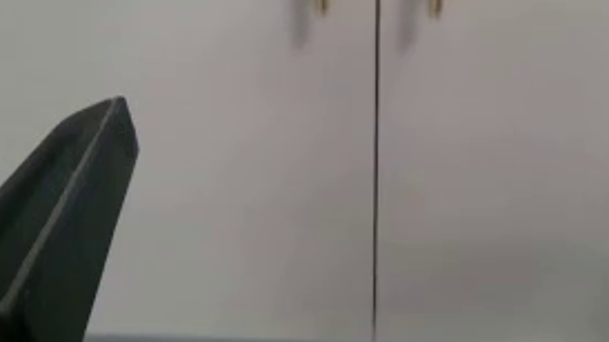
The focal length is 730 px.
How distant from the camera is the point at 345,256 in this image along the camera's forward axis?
723 millimetres

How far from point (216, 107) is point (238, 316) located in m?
0.290

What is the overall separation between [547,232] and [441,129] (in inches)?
6.66

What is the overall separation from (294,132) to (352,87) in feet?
0.223

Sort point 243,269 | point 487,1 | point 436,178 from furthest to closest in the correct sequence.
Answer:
point 243,269, point 436,178, point 487,1

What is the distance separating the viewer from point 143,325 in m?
0.820

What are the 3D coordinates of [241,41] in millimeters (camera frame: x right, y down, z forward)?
(-50, -101, 559)

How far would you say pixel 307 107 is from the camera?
60.0 cm

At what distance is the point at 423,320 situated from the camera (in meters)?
0.787

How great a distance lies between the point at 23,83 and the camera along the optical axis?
1.972 ft

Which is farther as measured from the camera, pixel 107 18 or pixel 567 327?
pixel 567 327

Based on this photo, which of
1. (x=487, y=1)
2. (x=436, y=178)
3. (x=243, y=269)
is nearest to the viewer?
(x=487, y=1)

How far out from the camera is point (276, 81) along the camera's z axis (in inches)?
22.94

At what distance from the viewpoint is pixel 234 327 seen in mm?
815

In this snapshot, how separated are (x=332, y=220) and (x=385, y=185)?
0.226 feet

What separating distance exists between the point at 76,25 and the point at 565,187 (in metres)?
0.438

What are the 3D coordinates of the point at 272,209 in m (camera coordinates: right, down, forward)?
(-0.031, 0.037, 0.685)

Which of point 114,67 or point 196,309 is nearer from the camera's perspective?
point 114,67

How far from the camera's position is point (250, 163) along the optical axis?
64.5 cm

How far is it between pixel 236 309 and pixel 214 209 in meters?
0.155

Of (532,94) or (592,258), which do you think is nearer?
(532,94)

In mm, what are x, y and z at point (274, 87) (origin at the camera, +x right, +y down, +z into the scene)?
(-25, -68, 588)

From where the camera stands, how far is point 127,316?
31.98 inches
